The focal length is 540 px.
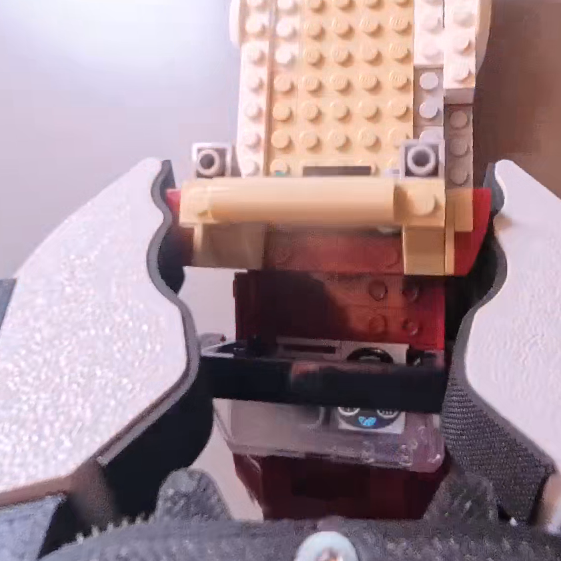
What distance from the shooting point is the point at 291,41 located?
137mm

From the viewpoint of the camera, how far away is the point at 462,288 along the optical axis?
0.115m

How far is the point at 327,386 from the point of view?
110mm

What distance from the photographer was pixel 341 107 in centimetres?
13.4

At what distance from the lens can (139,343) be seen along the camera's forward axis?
0.267ft

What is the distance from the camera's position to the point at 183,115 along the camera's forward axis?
0.642ft

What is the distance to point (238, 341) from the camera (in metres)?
0.125

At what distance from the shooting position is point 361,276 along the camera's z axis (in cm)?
11.6

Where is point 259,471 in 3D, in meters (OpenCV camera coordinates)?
(-0.004, 0.043, 0.136)

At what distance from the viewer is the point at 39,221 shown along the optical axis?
0.208 metres
